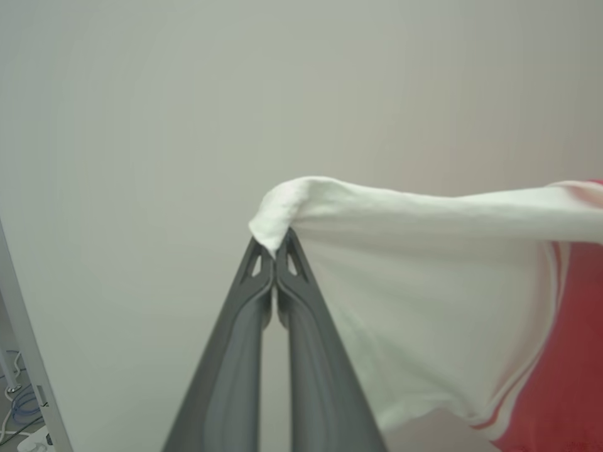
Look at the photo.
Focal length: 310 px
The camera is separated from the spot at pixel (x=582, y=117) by 28.7 centimeters.
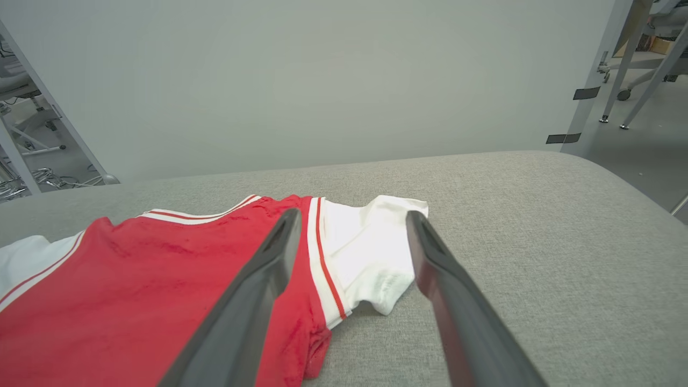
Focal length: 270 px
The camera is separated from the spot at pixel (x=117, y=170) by 74.0 centimeters.
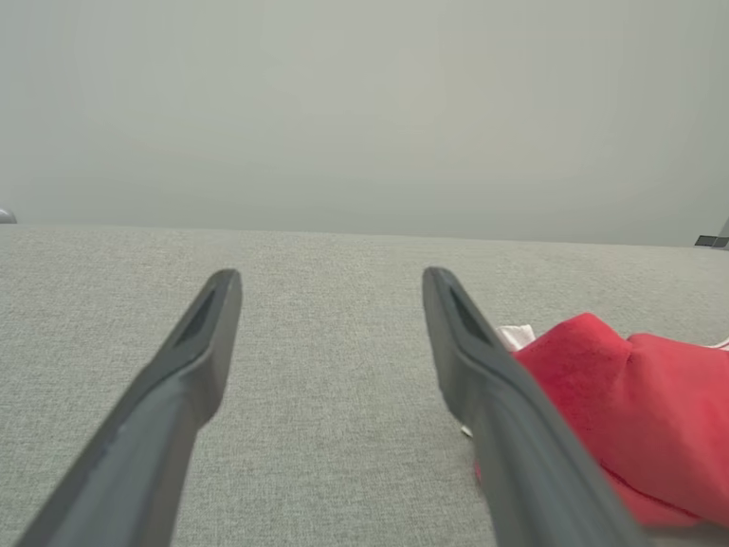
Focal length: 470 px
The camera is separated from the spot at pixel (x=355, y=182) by 69.6 centimeters.
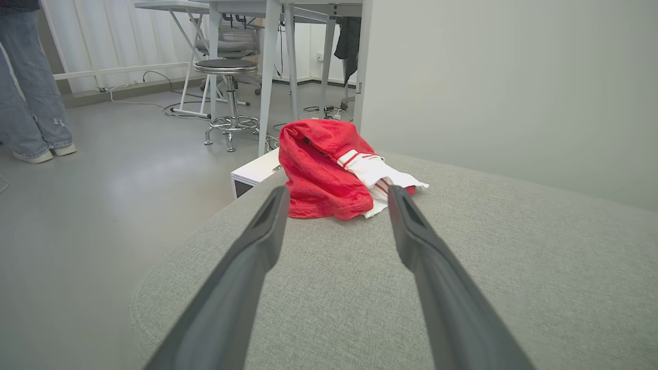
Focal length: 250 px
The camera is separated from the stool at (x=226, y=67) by 123.8 centimeters.
